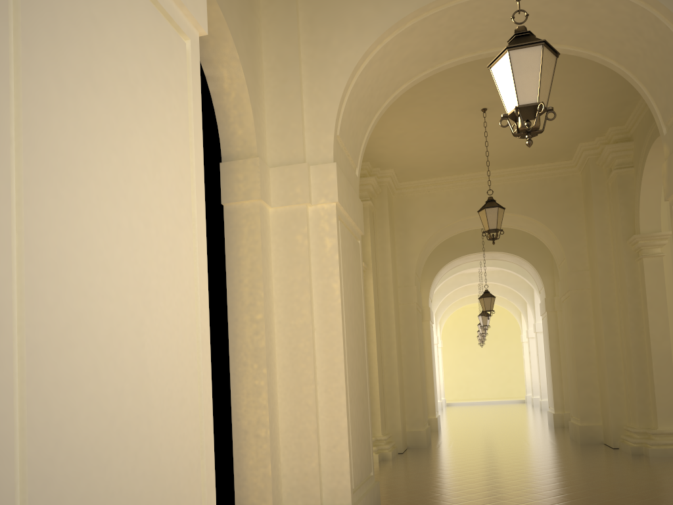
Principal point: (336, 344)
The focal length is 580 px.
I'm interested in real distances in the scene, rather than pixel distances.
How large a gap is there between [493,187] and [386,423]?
6.32 meters

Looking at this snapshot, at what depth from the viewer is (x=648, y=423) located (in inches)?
447

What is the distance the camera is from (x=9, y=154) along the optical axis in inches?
67.7

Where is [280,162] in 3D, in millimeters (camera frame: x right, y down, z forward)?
(-592, -1943, 6138)

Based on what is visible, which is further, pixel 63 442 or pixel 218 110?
pixel 218 110

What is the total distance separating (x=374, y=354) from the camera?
12704mm

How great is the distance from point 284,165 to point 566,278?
31.7 feet

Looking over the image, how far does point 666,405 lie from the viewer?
1098cm

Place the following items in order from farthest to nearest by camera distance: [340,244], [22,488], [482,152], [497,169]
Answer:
[497,169], [482,152], [340,244], [22,488]

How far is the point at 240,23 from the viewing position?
5.67 m

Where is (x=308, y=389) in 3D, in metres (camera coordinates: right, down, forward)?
(-0.29, 0.47, 5.93)

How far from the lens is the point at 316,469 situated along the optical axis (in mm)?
5863

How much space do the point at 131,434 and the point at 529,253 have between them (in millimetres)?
17561

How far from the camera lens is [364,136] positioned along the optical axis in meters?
7.28

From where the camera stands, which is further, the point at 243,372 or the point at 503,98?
the point at 243,372

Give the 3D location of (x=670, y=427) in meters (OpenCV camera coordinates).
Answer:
(6.35, 1.58, 10.94)

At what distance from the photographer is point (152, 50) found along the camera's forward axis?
102 inches

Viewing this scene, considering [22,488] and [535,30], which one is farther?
[535,30]

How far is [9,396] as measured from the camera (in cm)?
166

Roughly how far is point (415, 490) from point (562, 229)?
26.5 ft

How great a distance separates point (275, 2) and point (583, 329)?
10149 mm

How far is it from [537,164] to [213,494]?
12979 mm

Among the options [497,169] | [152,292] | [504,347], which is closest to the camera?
[152,292]
